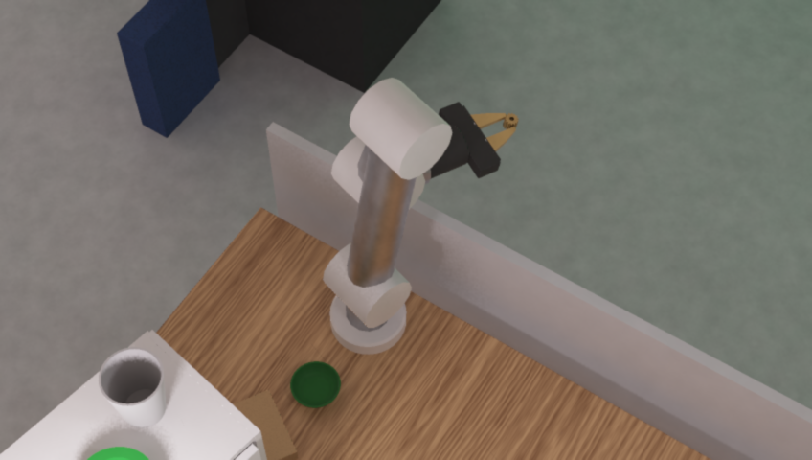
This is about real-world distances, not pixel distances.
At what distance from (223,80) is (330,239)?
1362 mm

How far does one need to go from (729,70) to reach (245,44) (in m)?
1.380

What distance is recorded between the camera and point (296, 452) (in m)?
1.938

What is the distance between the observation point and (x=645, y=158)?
3.379 meters

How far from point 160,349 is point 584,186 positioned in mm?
1862

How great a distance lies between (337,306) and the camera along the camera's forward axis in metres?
2.065

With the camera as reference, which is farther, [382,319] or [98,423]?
[382,319]

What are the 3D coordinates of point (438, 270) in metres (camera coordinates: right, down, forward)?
(0.055, 0.069, 2.131)

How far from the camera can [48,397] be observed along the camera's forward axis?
117.71 inches

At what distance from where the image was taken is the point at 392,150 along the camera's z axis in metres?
1.664

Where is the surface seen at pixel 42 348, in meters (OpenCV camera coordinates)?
(-0.890, 0.290, 3.059)

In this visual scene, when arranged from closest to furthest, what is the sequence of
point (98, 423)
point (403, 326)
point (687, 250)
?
1. point (98, 423)
2. point (403, 326)
3. point (687, 250)

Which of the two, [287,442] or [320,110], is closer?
[287,442]

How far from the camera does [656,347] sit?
6.280 feet

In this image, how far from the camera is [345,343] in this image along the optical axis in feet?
6.715

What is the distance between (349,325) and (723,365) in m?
0.597

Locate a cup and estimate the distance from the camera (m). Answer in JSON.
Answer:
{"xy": [134, 384], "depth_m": 1.623}

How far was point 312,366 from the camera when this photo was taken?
2.029 metres
